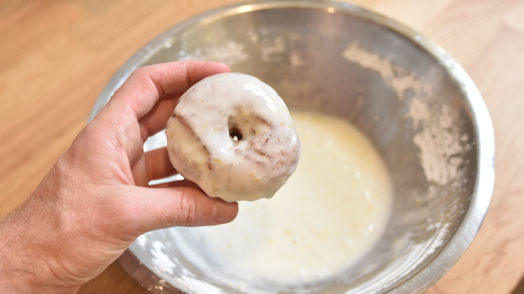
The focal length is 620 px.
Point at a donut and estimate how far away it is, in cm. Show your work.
Location: (233, 138)
Edge pixels: (179, 99), (288, 177)
Span in pixels = √((288 − 179)² + (177 − 99)²) = 134 px
Actual span ≈ 7.3 cm
Distance = focal length × actual span ÷ span in pixels = 620 × 7.3 ÷ 134 = 33.8 cm
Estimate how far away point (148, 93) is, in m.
0.364
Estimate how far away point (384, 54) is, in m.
0.467
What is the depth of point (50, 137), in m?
0.449
